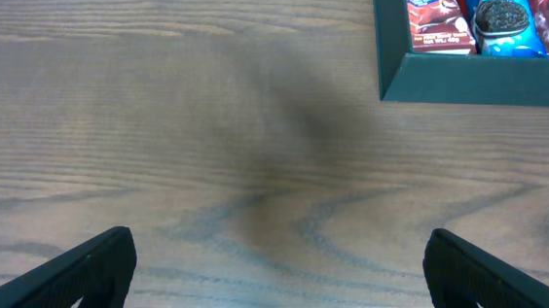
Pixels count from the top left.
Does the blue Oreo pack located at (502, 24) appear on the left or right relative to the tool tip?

Going by the photo, right.

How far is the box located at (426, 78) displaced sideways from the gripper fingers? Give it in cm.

13.4 cm right to line up with the box located at (426, 78).

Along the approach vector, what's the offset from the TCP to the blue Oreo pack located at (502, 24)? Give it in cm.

Approx. 20.6 cm.

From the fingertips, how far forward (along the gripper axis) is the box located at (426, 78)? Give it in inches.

8.0 in forward.

